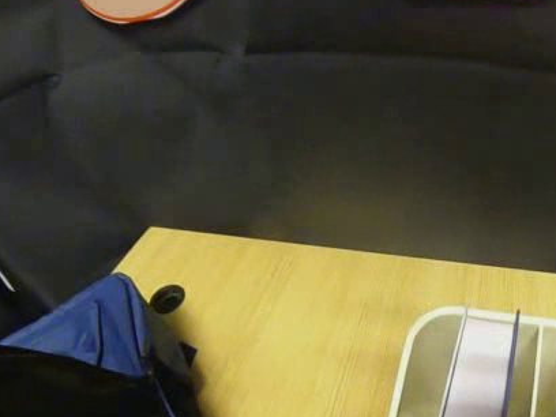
1. between the surface at <492, 295> and the surface at <345, 70> which is further from camera
Answer in JSON.
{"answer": "surface at <492, 295>"}
2. From this vantage point, how far off is the surface at <474, 263> in cm? No need to be exact. Answer in JSON.
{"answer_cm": 51}
3. What's the depth to the surface at <454, 274> in cm? No need to be exact. Answer in JSON.
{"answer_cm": 51}
4. Is the surface at <412, 196> nearer the camera than the surface at <508, 184>, or is it the reverse? Answer in JSON.
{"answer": "surface at <508, 184>"}
5. So how far away from us is the surface at <295, 397> in this picture in cm? No need to be exact. Answer in JSON.
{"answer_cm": 42}
6. I want to know how far the surface at <492, 295> is from the surface at <474, 263>. In cm, please. No need to be exact. Answer in JSON.
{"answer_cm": 6}
7. How far is the surface at <508, 184> to the surface at <295, 397> in cm? No need to be exact. Answer in JSON.
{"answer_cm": 33}
